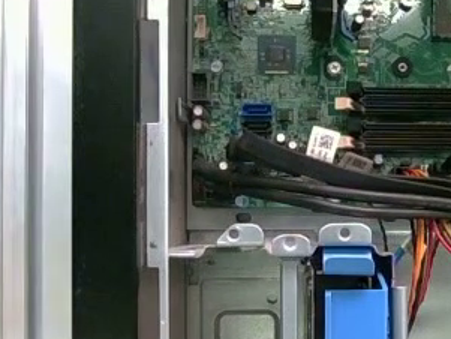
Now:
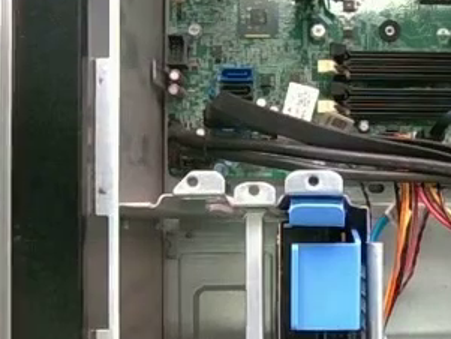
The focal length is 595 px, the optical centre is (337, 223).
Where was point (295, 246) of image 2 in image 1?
[328, 293]
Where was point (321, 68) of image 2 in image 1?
[338, 105]
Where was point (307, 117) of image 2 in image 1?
[329, 159]
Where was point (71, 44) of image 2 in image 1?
[126, 112]
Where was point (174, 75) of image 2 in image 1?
[198, 111]
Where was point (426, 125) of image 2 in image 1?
[437, 157]
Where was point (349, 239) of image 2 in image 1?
[377, 284]
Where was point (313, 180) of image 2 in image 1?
[345, 232]
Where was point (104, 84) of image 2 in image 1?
[154, 147]
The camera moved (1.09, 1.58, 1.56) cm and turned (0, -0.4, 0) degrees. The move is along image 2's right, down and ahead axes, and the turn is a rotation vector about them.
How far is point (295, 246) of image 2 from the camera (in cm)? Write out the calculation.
In image 1: (328, 293)
Lens distortion: small
Corrected for the turn = (328, 293) rotated by (0, 0.4, 0) degrees = (332, 293)
Parallax in y = 293 - 246 = 47 px
Pixels from centre = 293 - 223 = 70 px
Depth = (focal length * move down - pixels from centre * move ahead) / parallax = (595 * 1.58 - 70 * 1.56) / 47 = (940.1 - 109.2) / 47 = 830.9 / 47 = 17.7 cm
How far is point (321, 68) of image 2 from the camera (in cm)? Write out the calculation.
In image 1: (338, 105)
Lens distortion: small
Corrected for the turn = (338, 105) rotated by (0, 0.4, 0) degrees = (342, 105)
Parallax in y = 105 - 68 = 37 px
Pixels from centre = 105 - 223 = -118 px
Depth = (focal length * move down - pixels from centre * move ahead) / parallax = (595 * 1.58 - (-118) * 1.56) / 37 = (940.1 - (-184.08)) / 37 = 1124.18 / 37 = 30.4 cm
